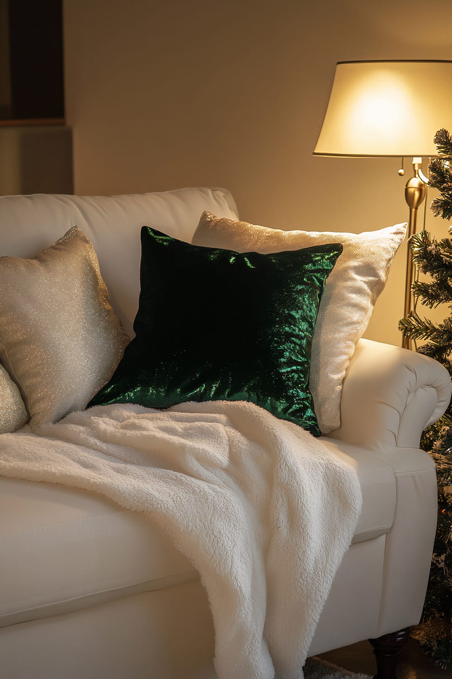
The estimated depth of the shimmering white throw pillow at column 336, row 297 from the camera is 2.43 meters.
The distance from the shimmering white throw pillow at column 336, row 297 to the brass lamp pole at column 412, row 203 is 0.48 meters.
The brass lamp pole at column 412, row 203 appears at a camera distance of 2.77 meters.
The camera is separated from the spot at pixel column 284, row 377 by 2.30 meters.
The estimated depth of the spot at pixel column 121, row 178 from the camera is 4.02 meters.
